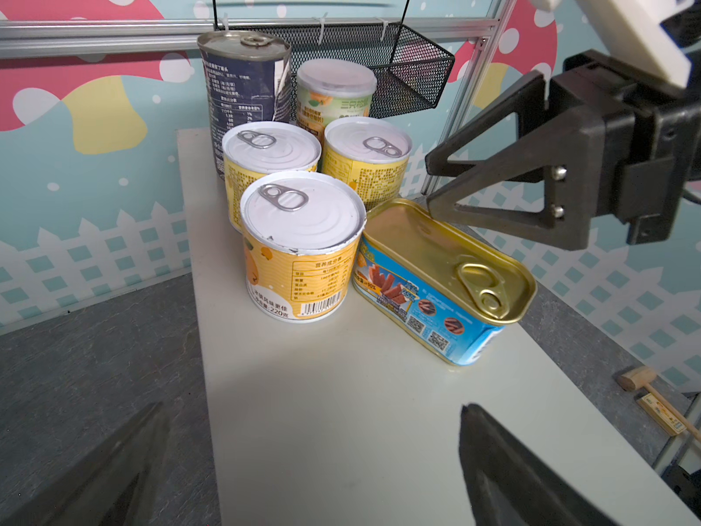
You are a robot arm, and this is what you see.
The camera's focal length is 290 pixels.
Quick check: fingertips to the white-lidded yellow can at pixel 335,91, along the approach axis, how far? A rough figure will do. 9 inches
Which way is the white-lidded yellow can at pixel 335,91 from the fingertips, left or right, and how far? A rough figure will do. Right by 1 inch
